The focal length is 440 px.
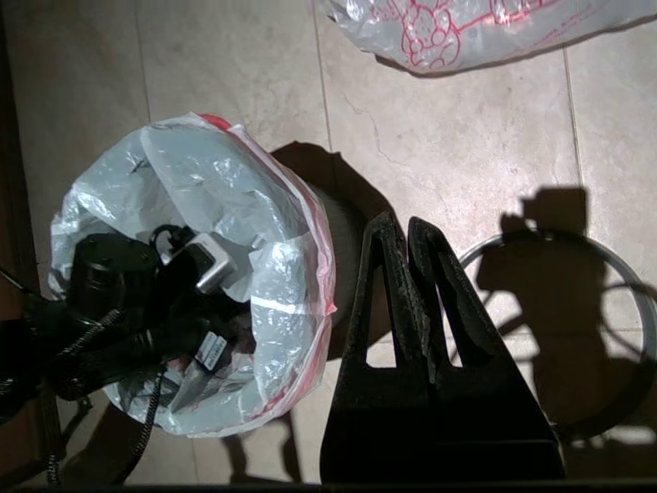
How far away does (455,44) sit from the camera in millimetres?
470

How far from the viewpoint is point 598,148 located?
1.541ft

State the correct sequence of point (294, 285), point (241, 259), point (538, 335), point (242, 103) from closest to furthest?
point (294, 285) < point (241, 259) < point (538, 335) < point (242, 103)

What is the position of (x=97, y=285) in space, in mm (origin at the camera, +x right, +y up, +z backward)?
(-166, -28, -337)

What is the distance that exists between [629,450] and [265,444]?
0.480m

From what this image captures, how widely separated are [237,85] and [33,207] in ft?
1.534

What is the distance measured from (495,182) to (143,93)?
57.6 cm

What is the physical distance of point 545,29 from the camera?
43.9cm

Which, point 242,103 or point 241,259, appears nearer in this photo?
point 241,259

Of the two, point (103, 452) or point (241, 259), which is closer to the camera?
point (241, 259)

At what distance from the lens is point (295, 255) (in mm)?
334

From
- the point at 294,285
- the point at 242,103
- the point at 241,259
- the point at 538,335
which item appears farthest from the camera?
the point at 242,103

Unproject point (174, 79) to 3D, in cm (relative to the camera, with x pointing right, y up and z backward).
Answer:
(-23.9, 26.2, -72.2)

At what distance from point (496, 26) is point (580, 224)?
237 mm

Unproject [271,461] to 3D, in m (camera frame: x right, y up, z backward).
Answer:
(-0.083, -0.317, -0.662)

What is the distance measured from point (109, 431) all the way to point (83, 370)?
521 millimetres

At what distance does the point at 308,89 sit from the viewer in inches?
24.34

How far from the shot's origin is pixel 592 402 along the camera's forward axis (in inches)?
19.02

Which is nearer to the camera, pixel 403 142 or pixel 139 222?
pixel 139 222

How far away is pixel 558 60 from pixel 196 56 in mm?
521

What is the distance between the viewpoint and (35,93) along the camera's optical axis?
33.30 inches

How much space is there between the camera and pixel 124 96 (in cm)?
76.4

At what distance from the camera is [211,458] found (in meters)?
0.706
